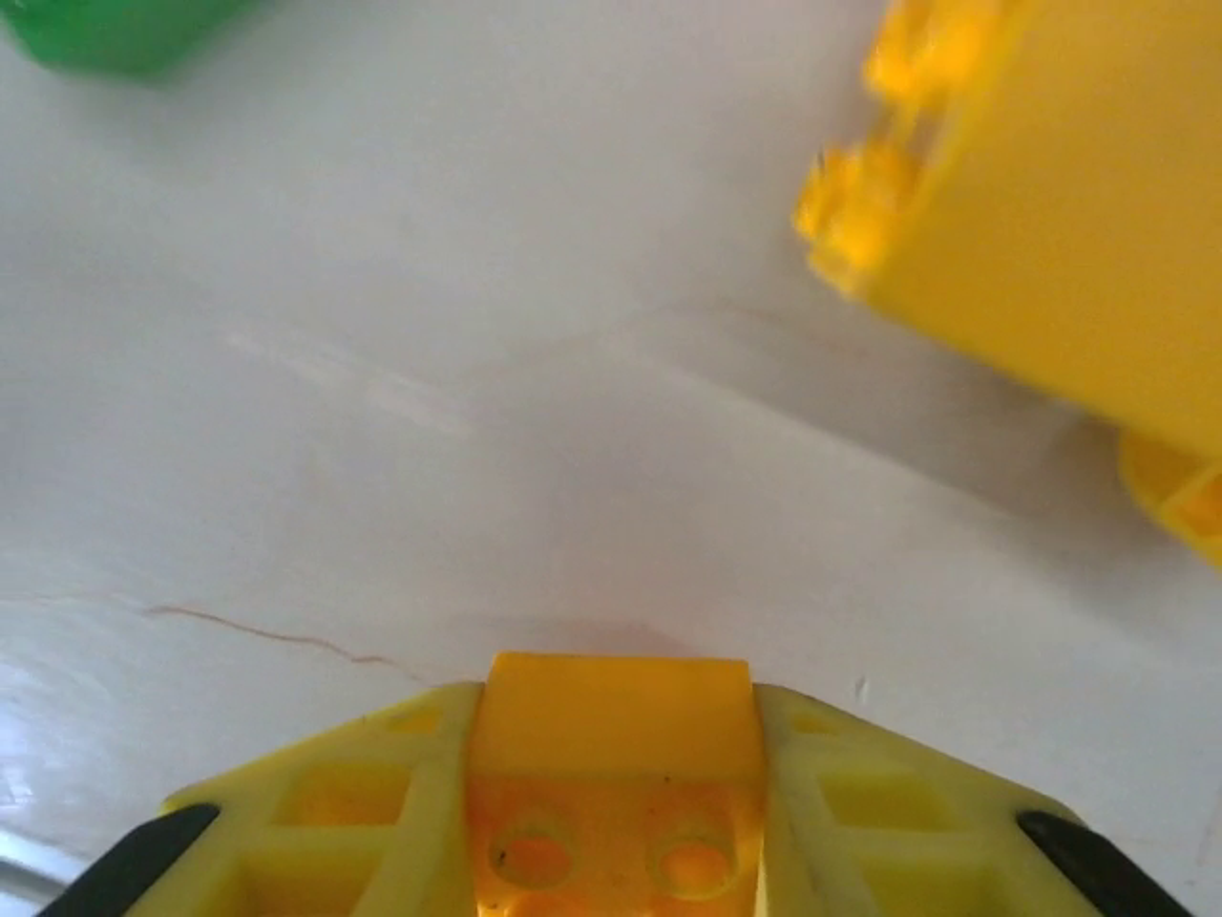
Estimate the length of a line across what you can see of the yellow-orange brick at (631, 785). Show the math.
Actual size ≈ 2.7 cm
Edges: (466, 785), (764, 785)
Size in pixels = 764 − 466 = 298 px
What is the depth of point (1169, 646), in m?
0.11
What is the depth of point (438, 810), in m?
0.06
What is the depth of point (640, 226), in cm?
9.2
